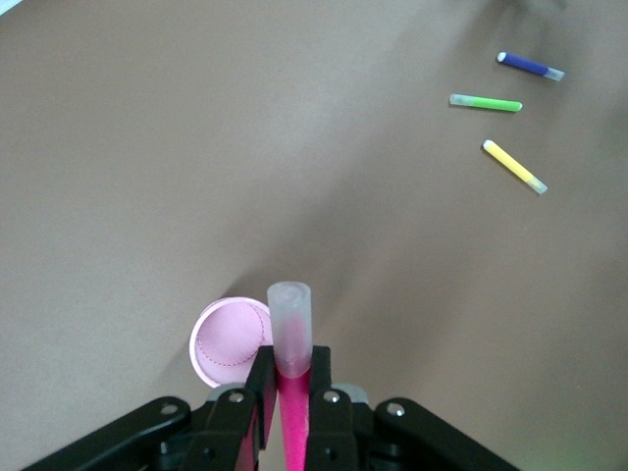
Query: Checking: how far is the pink cup at (224,341) from my camera right now?
Result: around 45.1 centimetres
Query: distance camera the pink marker at (292,345)
Result: around 14.8 centimetres
Query: camera to the surface at (136,361) distance pls
Result: around 42.8 centimetres
Query: Of the surface at (460,133) and the surface at (167,379), is the latter farther from the camera? Yes or no?
Result: no
Query: If you measured from the camera, would the surface at (177,322) or the surface at (427,163) be closer?
Result: the surface at (177,322)
